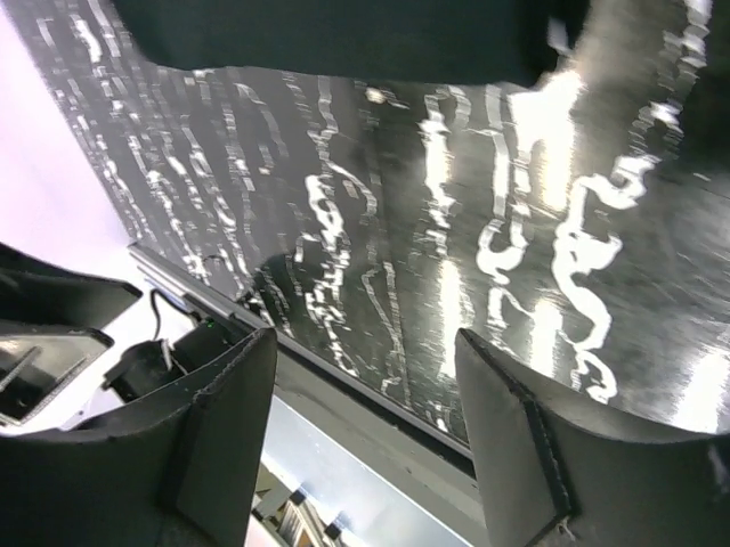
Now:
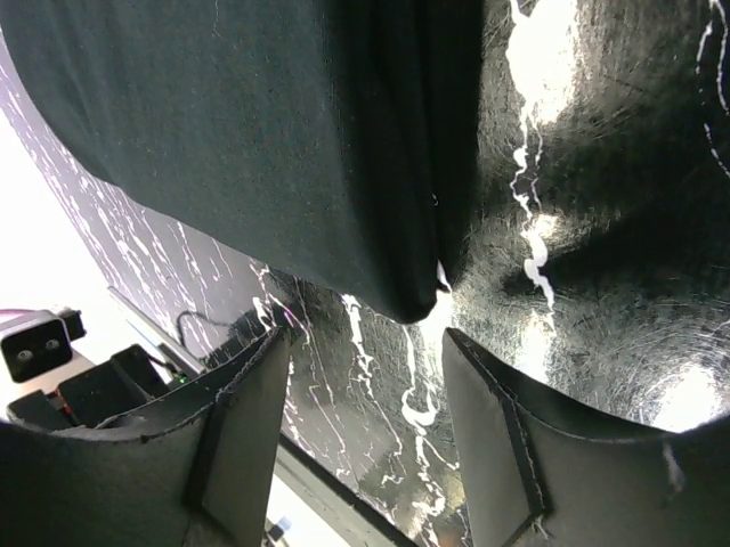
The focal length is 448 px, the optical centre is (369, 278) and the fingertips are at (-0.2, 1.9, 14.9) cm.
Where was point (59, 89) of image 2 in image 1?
out of view
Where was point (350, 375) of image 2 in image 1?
[417, 235]
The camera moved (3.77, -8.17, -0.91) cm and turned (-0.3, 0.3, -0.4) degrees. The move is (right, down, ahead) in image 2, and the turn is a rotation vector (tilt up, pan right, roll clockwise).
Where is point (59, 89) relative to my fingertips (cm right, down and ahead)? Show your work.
Match in image 1: out of view, so can't triangulate
Depth by eye ≈ 23.7 cm
Right of the camera ≈ -16.6 cm
Down from the camera ≈ -10.2 cm
Offset = (right, down, depth) - fingertips = (-16.6, -10.2, 23.7) - (-0.2, 1.9, 14.9) = (-16.4, -12.1, 8.8) cm
Would the fingertips close on that exact spot? no
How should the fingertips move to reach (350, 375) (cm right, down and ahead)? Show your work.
Match in image 1: (417, 235)
Lens distortion: small
With the camera's turn undone = (417, 235) rotated by (0.3, -0.3, 0.4) degrees = (415, 233)
Parallax in y = 233 - 375 = -142 px
Pixels from centre = 233 - 278 = -45 px
Depth = (focal length · move down - pixels from centre · move ahead) / parallax = (448 · (-8.17) - (-45) · (-0.91)) / (-142) = (-3660.16 - 40.95) / (-142) = -3701.11 / (-142) = 26.1 cm
Right of the camera = (x - centre x) · depth / focal length = (350 - 369) · 26.1 / 448 = -1.1 cm
Down from the camera = (y - centre y) · depth / focal length = (375 - 278) · 26.1 / 448 = 5.7 cm
Offset = (right, down, depth) - fingertips = (-1.1, 5.7, 26.1) - (-0.2, 1.9, 14.9) = (-0.9, 3.8, 11.2) cm
Would the fingertips close on that exact spot? no
